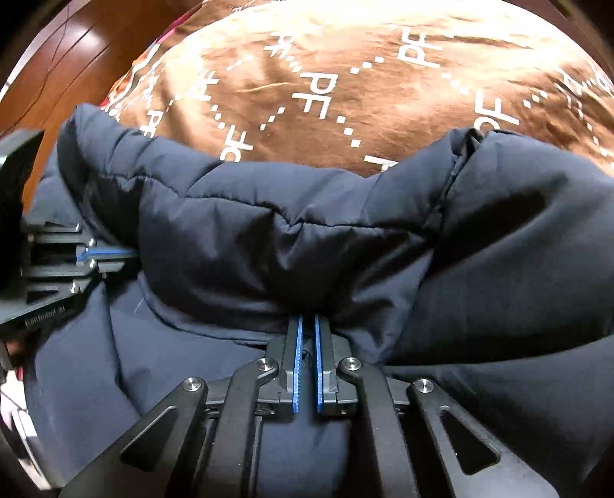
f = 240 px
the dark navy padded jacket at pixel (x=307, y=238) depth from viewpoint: 0.085 metres
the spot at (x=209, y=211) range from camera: 0.090 metres
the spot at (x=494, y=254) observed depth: 0.062 metres
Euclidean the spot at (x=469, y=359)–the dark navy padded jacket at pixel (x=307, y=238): 0.074 metres
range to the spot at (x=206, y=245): 0.091 metres
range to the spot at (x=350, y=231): 0.082 metres
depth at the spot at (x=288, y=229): 0.086 metres
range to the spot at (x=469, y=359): 0.063 metres
